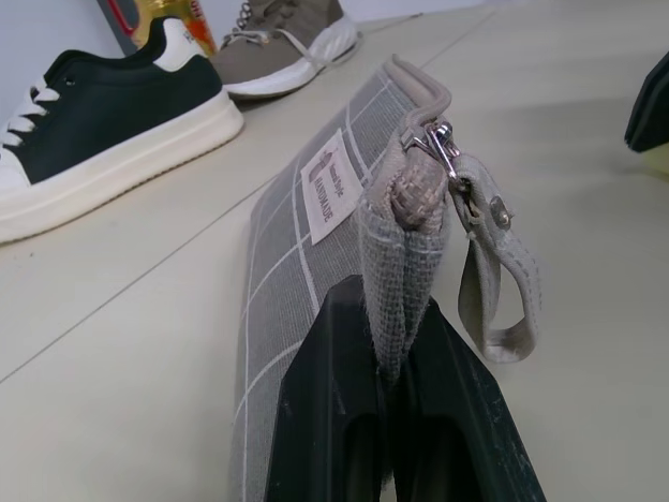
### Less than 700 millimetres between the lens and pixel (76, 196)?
Yep.

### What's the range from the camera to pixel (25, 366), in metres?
0.204 metres.

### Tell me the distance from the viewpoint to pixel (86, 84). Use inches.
12.7 inches.

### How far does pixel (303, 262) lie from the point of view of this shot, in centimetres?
14.1 centimetres.

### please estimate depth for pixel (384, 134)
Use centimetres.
12.9 centimetres.

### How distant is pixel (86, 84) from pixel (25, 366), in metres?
0.225 metres.

